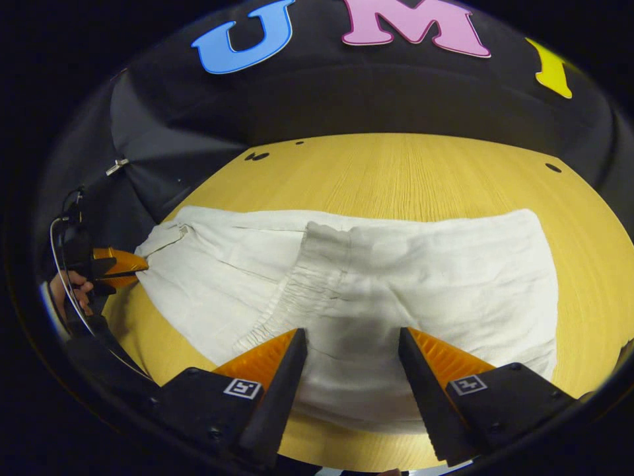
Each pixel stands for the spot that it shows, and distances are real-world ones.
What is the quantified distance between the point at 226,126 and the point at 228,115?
0.056m

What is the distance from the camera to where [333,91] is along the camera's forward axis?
443 millimetres

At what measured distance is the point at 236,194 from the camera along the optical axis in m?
0.460

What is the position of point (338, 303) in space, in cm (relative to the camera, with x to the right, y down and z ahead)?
(1.8, 6.4, 17.3)

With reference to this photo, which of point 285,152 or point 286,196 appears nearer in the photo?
point 286,196

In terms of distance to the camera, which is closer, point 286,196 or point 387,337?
point 387,337

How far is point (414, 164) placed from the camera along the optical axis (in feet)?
1.199

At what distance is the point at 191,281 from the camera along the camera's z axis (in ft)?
0.873

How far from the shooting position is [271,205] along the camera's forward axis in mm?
374

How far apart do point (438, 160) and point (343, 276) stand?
0.354 meters

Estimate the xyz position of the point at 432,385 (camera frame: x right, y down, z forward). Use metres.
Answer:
(0.048, 0.074, 0.061)

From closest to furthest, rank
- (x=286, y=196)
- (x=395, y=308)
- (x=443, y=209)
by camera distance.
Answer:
(x=395, y=308)
(x=443, y=209)
(x=286, y=196)

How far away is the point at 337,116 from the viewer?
52.3 centimetres

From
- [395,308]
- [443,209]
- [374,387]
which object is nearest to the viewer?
[374,387]

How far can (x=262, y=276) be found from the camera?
0.787ft

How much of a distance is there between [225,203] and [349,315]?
40.0 centimetres

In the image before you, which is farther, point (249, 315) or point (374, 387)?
point (249, 315)

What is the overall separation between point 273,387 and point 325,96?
650mm

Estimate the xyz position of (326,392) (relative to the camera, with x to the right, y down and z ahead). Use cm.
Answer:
(0.2, 12.9, 11.7)

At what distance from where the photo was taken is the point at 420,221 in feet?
0.833

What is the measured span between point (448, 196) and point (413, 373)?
288 millimetres

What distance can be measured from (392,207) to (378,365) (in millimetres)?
238

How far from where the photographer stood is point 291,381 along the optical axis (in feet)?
0.288
